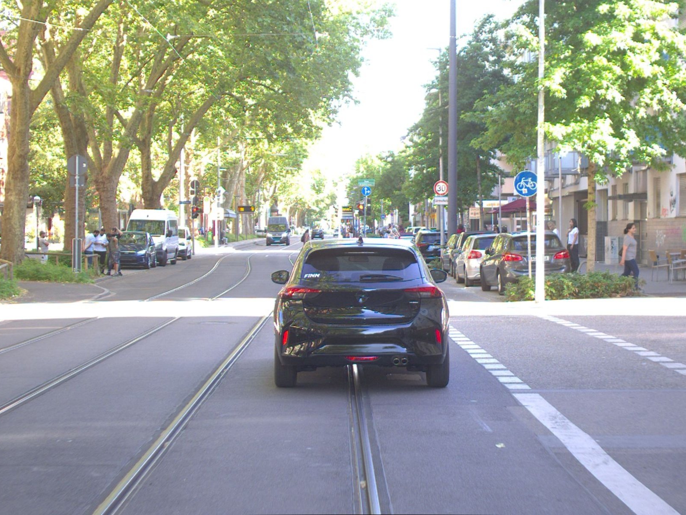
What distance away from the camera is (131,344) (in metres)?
20.0

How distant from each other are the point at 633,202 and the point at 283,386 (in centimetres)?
4305

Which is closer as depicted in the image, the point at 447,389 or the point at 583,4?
the point at 447,389

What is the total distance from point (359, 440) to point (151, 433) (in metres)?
1.63

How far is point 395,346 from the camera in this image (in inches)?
523

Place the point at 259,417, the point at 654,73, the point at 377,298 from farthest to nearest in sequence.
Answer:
the point at 654,73 → the point at 377,298 → the point at 259,417

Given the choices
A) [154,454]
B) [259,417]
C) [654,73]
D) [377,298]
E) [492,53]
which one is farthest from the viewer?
[492,53]

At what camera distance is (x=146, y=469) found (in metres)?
9.65

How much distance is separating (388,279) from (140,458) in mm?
4127

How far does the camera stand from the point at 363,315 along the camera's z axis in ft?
43.8

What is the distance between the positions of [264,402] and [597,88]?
66.2 feet

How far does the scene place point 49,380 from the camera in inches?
598

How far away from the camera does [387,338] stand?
13.3m

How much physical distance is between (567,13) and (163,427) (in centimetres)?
2331

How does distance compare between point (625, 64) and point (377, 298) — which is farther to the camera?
point (625, 64)

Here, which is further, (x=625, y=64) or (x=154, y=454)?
(x=625, y=64)

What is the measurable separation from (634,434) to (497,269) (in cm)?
2771

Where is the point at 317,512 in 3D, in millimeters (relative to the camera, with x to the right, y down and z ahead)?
(-142, 1378, 8008)

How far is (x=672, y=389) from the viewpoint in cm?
1435

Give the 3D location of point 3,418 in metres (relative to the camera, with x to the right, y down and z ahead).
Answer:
(-2.76, 1.30, 12.00)

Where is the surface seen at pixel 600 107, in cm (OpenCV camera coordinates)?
(578, -334, 3296)

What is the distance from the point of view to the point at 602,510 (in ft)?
27.2

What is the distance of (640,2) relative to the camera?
3224 cm
